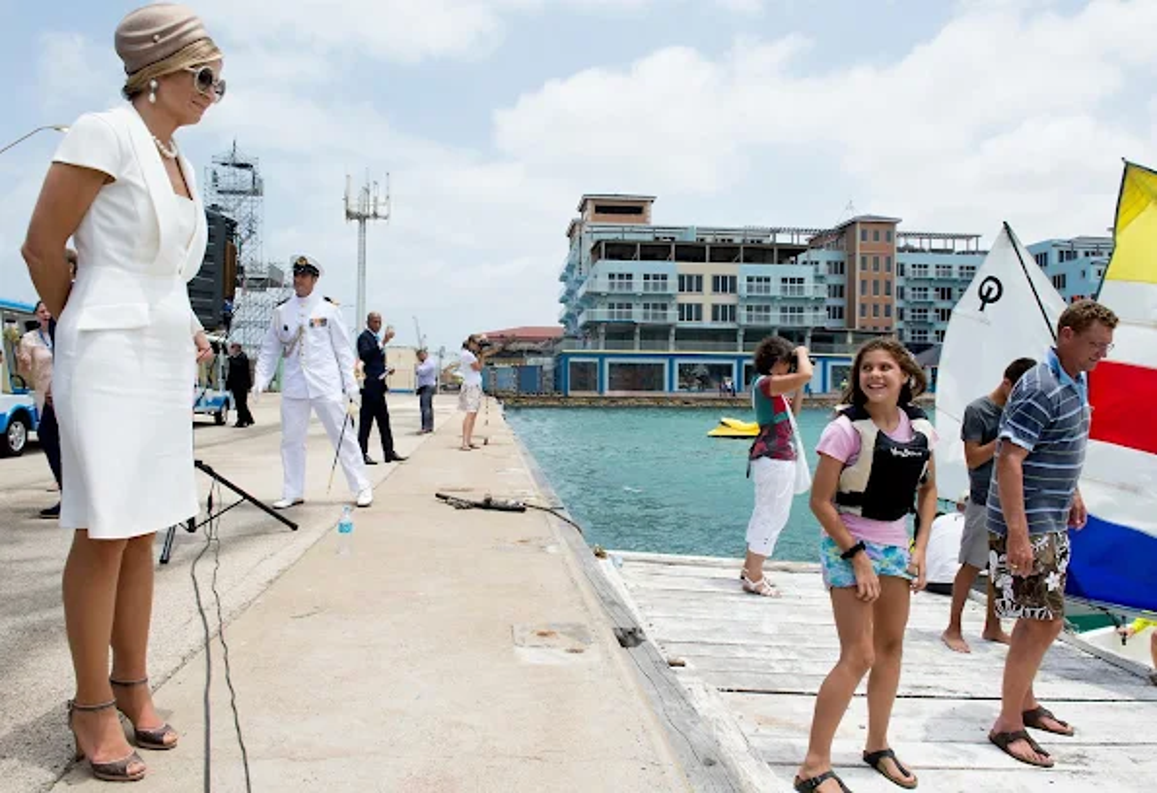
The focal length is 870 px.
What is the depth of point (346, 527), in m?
6.271
